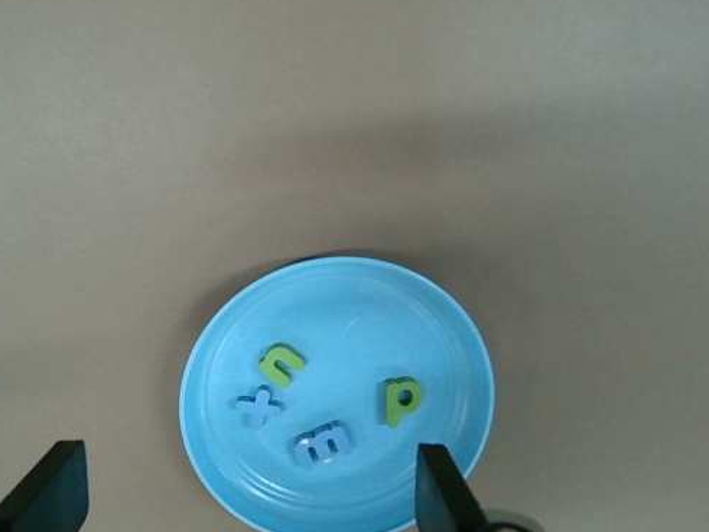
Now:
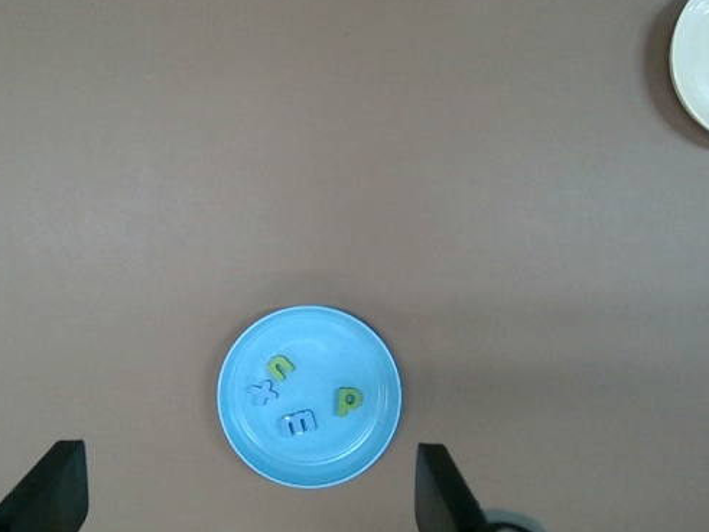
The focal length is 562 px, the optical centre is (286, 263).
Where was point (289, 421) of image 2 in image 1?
[308, 445]
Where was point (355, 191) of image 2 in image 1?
[388, 28]
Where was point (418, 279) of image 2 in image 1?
[508, 183]
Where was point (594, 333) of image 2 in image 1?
out of view
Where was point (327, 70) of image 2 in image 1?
out of view
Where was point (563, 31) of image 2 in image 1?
out of view
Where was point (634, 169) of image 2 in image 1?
out of view
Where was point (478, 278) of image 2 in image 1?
[613, 169]
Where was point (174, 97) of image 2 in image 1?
out of view
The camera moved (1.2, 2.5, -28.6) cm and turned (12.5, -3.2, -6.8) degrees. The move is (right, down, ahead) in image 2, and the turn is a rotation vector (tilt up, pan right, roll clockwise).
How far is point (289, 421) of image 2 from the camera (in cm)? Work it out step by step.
In image 1: (308, 445)
Lens distortion: small
Without the rotation = (308, 445) rotated by (-12.5, 3.2, 6.8) degrees = (312, 597)
Shift in y = 597 − 421 = 176 px
Pixels from centre = 597 − 263 = 334 px
Depth = (focal length × move down − pixels from centre × move ahead) / shift = (562 × 2.5 − 334 × (-28.6)) / 176 = (1405 − (-9552.4)) / 176 = 10957.4 / 176 = 62.3 cm
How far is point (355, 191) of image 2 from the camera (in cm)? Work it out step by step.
In image 1: (388, 28)
Lens distortion: small
Without the rotation = (388, 28) rotated by (-12.5, 3.2, 6.8) degrees = (432, 174)
Shift in x = 432 − 355 = 77 px
Pixels from centre = 432 − 286 = 146 px
Depth = (focal length × move right − pixels from centre × move ahead) / shift = (562 × 1.2 − 146 × (-28.6)) / 77 = (674.4 − (-4175.6)) / 77 = 4850 / 77 = 63.0 cm
